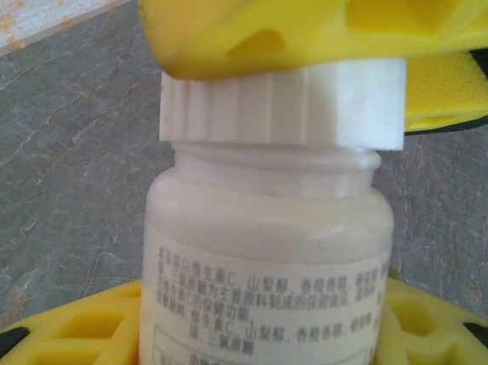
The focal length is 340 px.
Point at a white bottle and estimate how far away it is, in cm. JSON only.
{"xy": [270, 226], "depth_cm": 4.8}
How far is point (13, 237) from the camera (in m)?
0.267
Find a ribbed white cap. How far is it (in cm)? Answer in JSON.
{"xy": [348, 103], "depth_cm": 4.8}
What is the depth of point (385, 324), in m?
0.062
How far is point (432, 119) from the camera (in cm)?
7.9
